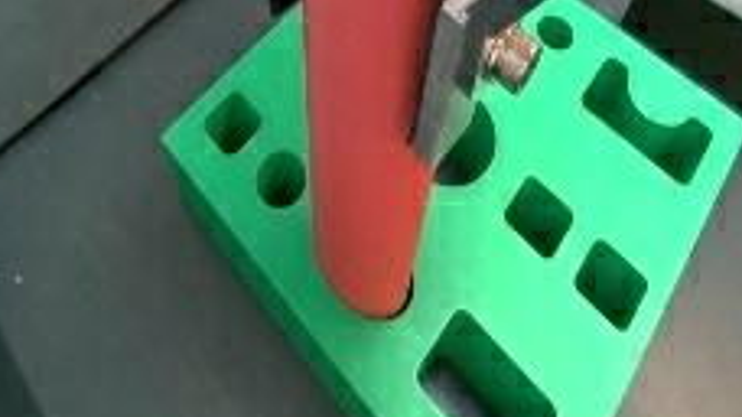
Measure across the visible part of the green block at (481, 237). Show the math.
Actual span ≈ 24.2 cm
Edges: (313, 368), (686, 78)
Span in the image = √((686 − 313)² + (368 − 78)²) = 472 px
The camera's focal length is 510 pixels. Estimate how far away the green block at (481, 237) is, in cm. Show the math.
Depth = focal length × actual span / span in the image = 510 × 24.2 / 472 = 26.1 cm
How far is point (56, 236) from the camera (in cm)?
30.9
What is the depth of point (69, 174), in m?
0.33
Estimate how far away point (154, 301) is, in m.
0.29
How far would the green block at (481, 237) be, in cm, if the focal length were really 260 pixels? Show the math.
Depth = focal length × actual span / span in the image = 260 × 24.2 / 472 = 13.3 cm
